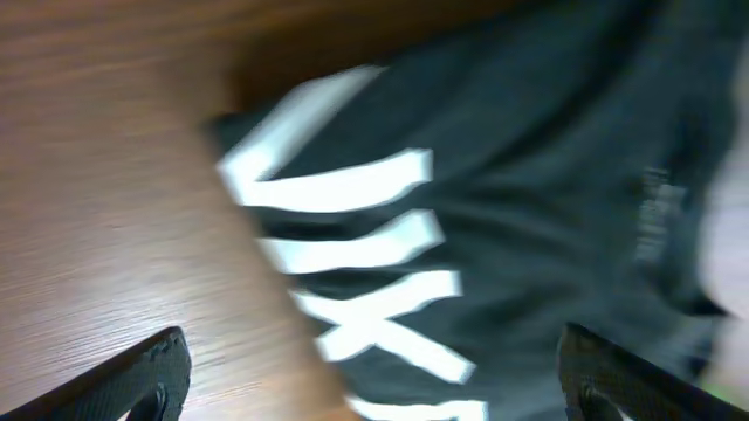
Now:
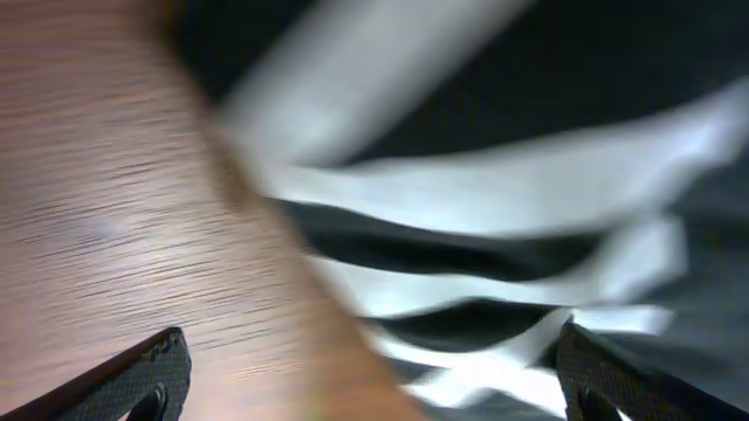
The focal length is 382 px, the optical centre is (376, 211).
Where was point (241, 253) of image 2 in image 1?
[232, 286]
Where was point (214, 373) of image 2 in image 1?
[212, 393]
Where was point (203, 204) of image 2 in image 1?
[210, 254]
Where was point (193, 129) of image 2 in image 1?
[207, 211]
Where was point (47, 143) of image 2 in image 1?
[131, 224]
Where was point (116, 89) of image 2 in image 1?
[170, 194]
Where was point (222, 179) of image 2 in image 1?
[221, 238]
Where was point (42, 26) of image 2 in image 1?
[142, 170]
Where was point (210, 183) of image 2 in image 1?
[214, 241]
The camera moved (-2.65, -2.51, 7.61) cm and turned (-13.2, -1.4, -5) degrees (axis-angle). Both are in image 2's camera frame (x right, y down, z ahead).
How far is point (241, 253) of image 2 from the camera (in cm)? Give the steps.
In image 1: (232, 286)
Lens distortion: small
Without the rotation = (232, 286) rotated by (13.2, 1.4, 5) degrees = (243, 185)
Parallax in y = 185 - 253 = -68 px
Pixels from centre = 185 - 211 = -26 px
Depth = (focal length * move down - pixels from centre * move ahead) / parallax = (382 * (-2.51) - (-26) * 7.61) / (-68) = (-958.82 - (-197.86)) / (-68) = -760.96 / (-68) = 11.2 cm
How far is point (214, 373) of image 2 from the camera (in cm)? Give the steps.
In image 1: (212, 393)
Lens distortion: small
Without the rotation = (212, 393) rotated by (13.2, 1.4, 5) degrees = (224, 280)
Parallax in y = 280 - 373 = -93 px
Pixels from centre = 280 - 211 = 69 px
Depth = (focal length * move down - pixels from centre * move ahead) / parallax = (382 * (-2.51) - 69 * 7.61) / (-93) = (-958.82 - 525.09) / (-93) = -1483.91 / (-93) = 16.0 cm
